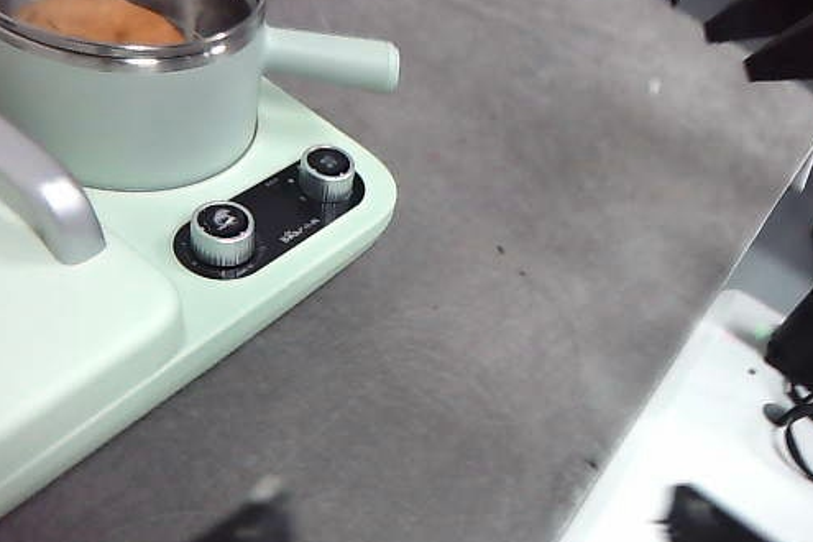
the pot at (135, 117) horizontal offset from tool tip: Left by 18 centimeters
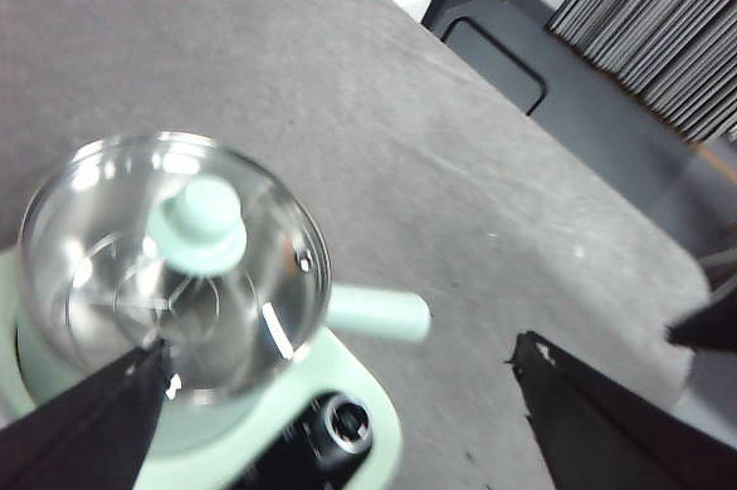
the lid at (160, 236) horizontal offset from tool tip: Left by 9 centimeters
